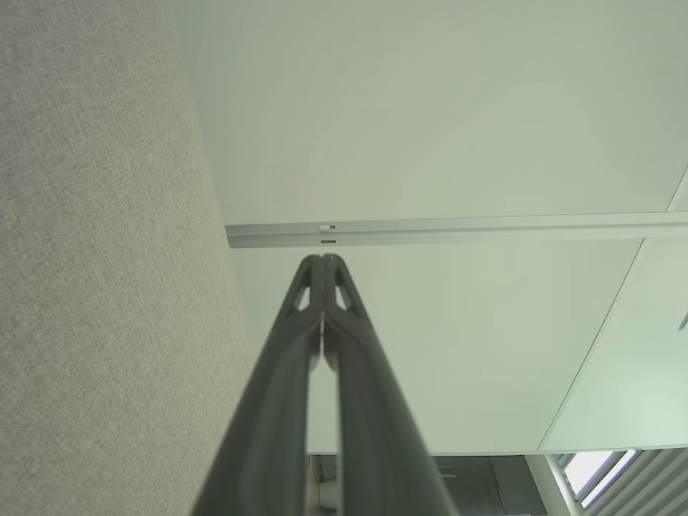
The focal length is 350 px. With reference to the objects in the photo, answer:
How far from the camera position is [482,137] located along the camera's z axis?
674mm

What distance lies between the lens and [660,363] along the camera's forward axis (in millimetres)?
1029

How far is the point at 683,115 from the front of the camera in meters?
0.638

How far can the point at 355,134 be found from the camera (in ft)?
2.210

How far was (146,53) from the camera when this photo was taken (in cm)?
24.4

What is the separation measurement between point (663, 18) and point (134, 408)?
2.850 feet

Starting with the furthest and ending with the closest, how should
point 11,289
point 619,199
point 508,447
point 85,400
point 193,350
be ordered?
point 508,447, point 619,199, point 193,350, point 85,400, point 11,289

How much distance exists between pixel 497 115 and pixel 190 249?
1.954ft

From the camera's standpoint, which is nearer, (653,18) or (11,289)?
(11,289)

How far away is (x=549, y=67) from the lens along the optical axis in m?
0.602

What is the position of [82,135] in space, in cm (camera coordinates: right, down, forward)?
(-14.6, -6.9, 17.8)

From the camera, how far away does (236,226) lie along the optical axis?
79.0 cm

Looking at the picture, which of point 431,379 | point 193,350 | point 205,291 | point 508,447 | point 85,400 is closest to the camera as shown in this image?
point 85,400

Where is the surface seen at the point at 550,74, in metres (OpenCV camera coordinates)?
(0.353, -0.313, 0.609)

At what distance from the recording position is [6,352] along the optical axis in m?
0.135

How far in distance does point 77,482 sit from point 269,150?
618 millimetres

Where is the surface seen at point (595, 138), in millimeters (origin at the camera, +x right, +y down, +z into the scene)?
(464, -221, 669)

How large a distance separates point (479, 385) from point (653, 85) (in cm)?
86.2

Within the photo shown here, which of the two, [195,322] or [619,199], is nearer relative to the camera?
[195,322]

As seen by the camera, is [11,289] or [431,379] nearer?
[11,289]

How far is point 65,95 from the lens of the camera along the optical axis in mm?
165

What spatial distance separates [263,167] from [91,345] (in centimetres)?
57.7

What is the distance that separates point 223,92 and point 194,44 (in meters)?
0.090
